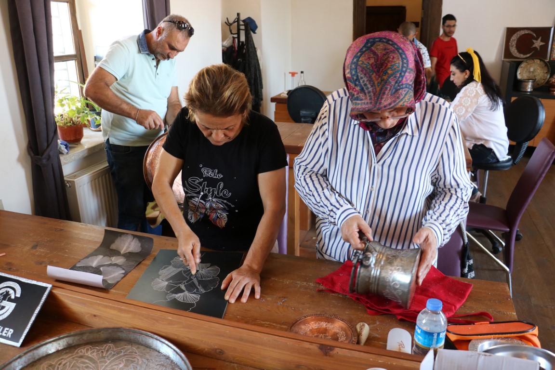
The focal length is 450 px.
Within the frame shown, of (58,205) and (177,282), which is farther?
(58,205)

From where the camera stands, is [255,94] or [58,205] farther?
[255,94]

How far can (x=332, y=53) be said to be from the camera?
6.82 meters

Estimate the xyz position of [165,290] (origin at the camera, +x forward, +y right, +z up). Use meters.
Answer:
(1.35, -0.34, -0.32)

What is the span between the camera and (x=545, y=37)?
18.7ft

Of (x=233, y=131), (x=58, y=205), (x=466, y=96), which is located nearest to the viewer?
(x=233, y=131)

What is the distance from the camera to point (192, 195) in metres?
1.59

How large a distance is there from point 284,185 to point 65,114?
1.89m

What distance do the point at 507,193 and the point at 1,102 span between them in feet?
14.0

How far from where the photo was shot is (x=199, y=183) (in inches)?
61.2

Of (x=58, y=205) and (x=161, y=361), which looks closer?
(x=161, y=361)

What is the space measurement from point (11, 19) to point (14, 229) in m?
1.04

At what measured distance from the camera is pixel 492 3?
19.2 ft

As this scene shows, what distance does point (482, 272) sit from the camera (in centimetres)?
296

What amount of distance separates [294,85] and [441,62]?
2.17 meters

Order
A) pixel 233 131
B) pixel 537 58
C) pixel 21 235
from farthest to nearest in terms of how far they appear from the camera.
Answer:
1. pixel 537 58
2. pixel 21 235
3. pixel 233 131

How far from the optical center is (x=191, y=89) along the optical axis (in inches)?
53.0

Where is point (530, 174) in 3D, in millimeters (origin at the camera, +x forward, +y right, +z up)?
(2344, 1315, 54)

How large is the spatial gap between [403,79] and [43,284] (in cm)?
110

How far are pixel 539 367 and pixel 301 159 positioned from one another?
88 cm

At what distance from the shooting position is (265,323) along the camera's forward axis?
1.19 metres

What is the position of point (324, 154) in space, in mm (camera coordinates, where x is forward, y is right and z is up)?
(1463, 154, 99)

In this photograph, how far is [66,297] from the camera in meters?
1.20
